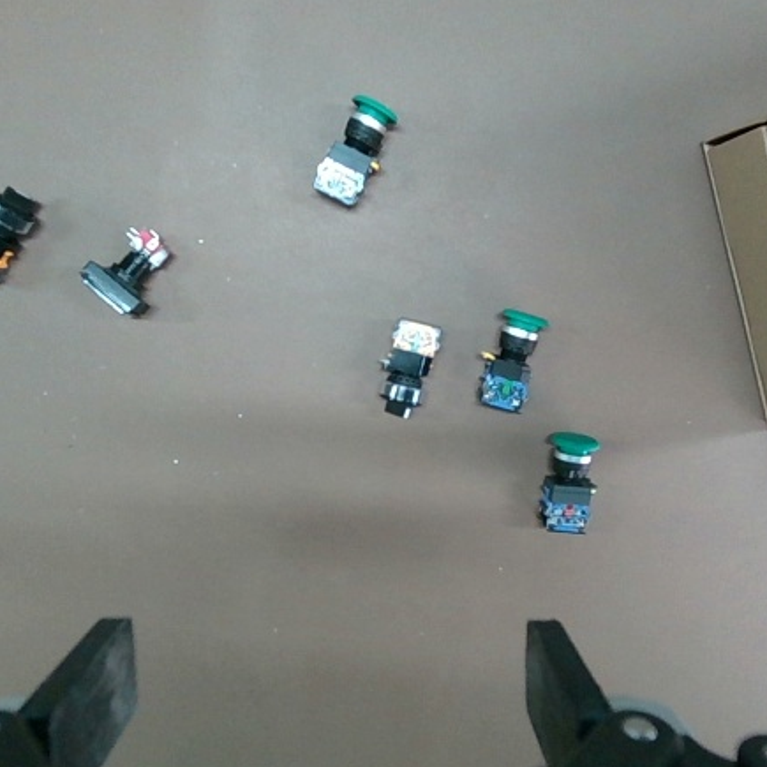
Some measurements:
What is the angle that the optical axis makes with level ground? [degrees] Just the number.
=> 83
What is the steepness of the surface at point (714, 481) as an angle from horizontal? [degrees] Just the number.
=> 0
